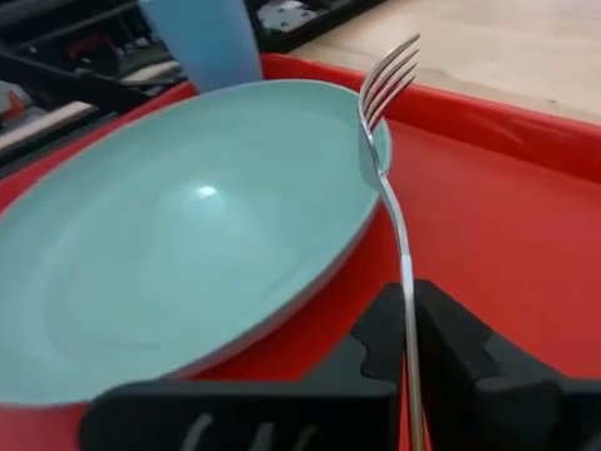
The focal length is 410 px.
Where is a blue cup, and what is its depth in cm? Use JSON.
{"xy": [197, 37], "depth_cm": 31.4}
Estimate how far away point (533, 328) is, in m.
0.161
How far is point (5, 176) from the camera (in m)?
0.341
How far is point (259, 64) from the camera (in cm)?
36.5
